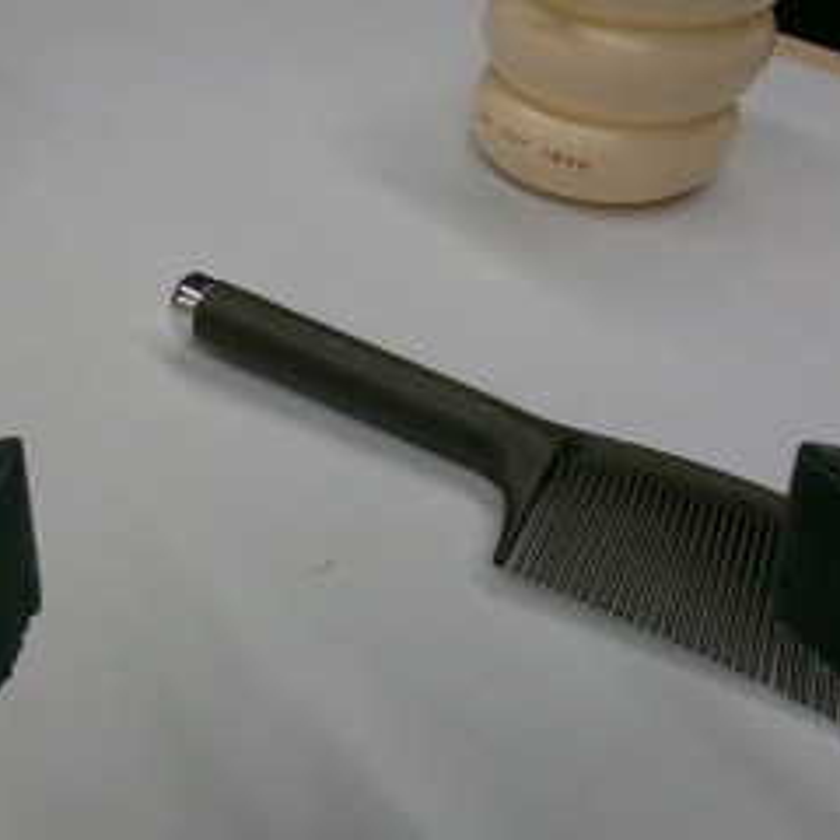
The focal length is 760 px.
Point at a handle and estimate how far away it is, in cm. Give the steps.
Position in the image: (337, 369)
Edge pixels: (176, 289), (539, 462)
Apparent size = √((539 − 176)² + (462 − 289)²) = 402 px
Actual size ≈ 11.1 cm
Distance = focal length × actual size ÷ apparent size = 760 × 11.1 ÷ 402 = 21.0 cm
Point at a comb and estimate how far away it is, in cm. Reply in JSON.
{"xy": [642, 533], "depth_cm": 17.3}
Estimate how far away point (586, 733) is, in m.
0.15
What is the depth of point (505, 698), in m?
0.16
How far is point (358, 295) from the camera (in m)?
0.25
